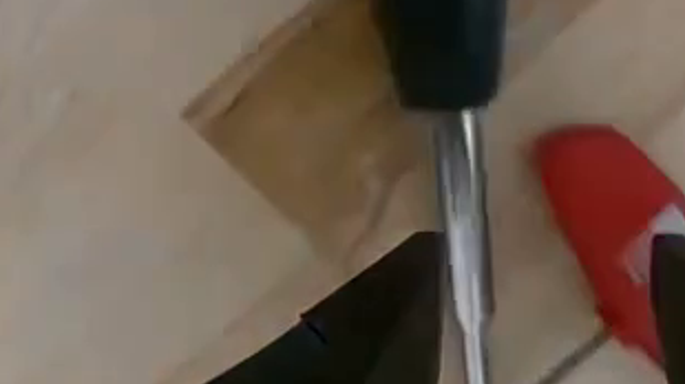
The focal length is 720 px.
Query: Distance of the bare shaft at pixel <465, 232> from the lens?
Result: about 13.6 cm
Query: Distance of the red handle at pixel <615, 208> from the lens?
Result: about 12.5 cm
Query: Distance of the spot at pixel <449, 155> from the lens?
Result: about 13.1 cm
